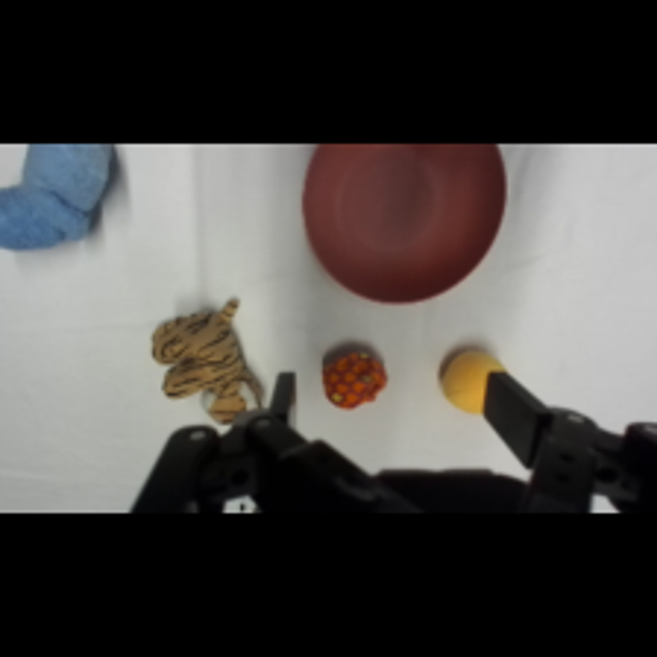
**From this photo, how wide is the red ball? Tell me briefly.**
The red ball: about 6.6 centimeters.

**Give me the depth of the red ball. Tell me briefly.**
The red ball sits about 37.6 centimeters away.

